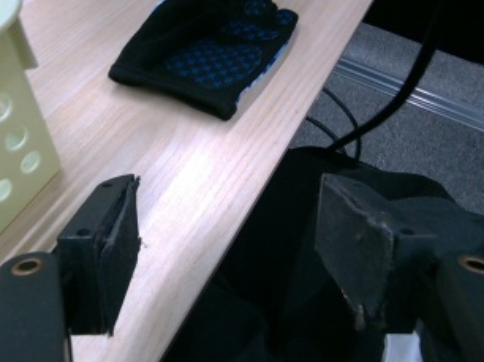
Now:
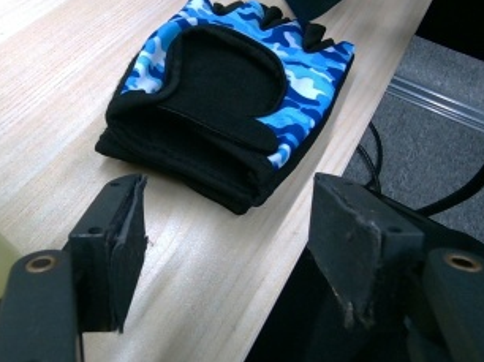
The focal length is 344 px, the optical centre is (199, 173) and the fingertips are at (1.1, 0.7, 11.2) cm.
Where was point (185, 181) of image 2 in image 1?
[183, 99]
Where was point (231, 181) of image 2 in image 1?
[215, 97]
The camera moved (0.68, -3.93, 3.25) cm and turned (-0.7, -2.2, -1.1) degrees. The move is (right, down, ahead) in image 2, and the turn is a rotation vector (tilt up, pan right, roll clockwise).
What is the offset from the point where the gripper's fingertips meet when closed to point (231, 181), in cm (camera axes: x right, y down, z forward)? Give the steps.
Same point in image 1: (215, 97)
Lens distortion: small
Corrected for the turn = (215, 97) rotated by (0.7, 2.2, 1.1) degrees = (230, 93)
Shift in y = 93 - 181 = -88 px
Pixels from centre = 93 - 173 = -80 px
Depth = (focal length * move down - pixels from centre * move ahead) / shift = (344 * (-3.93) - (-80) * 3.25) / (-88) = (-1351.92 - (-260)) / (-88) = -1091.92 / (-88) = 12.4 cm
Right of the camera = (x - centre x) * depth / focal length = (231 - 199) * 12.4 / 344 = 1.2 cm
Down from the camera = (y - centre y) * depth / focal length = (181 - 173) * 12.4 / 344 = 0.3 cm
From the fingertips = (right, down, depth) - fingertips = (1.2, 0.3, 12.4) - (1.1, 0.7, 11.2) = (0.1, -0.4, 1.2) cm
Would the fingertips close on that exact spot? maybe
